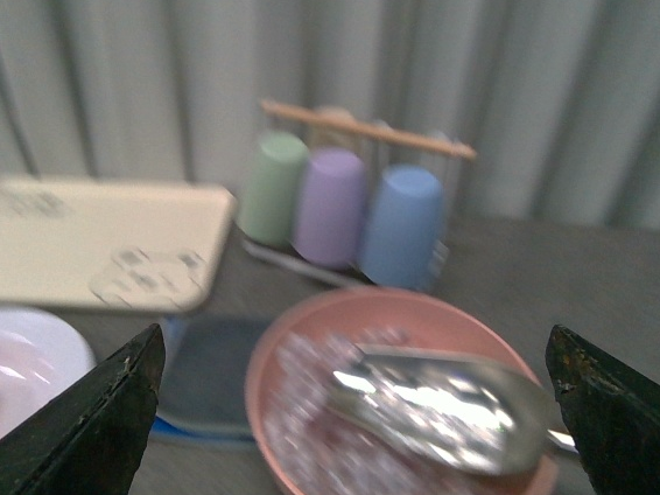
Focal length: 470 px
The remaining forward travel before the fingers are even with the metal scoop is 131 millimetres.
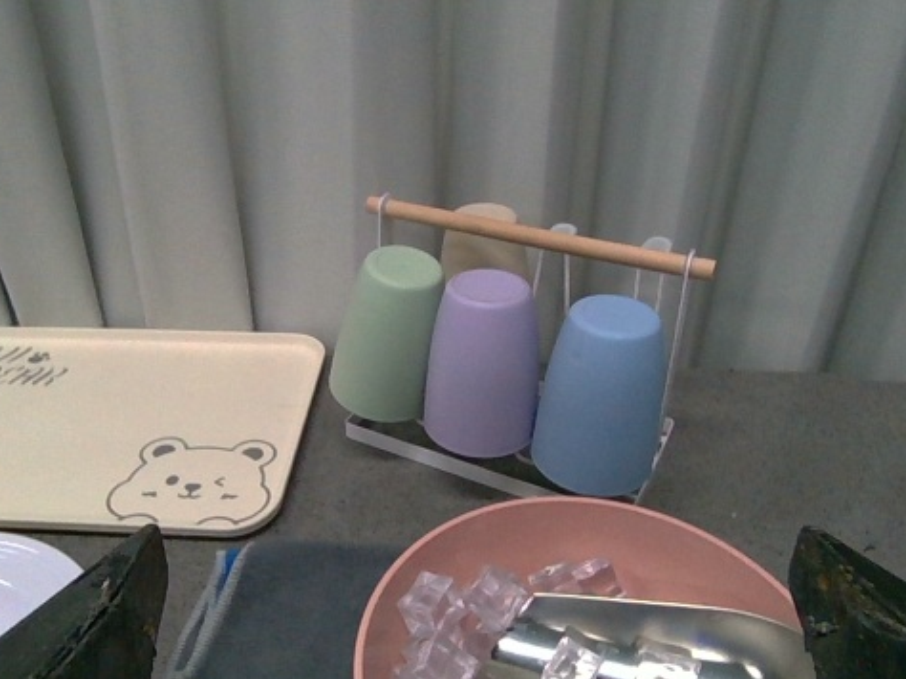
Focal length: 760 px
The remaining forward travel before the fingers are even with the metal scoop is 134 millimetres.
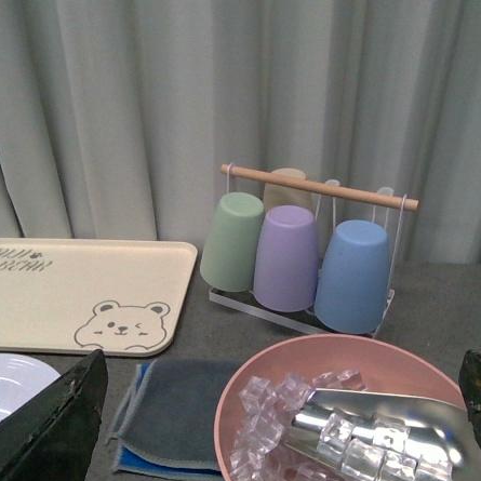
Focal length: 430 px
The remaining forward travel before the fingers are even with the metal scoop is 134 millimetres.
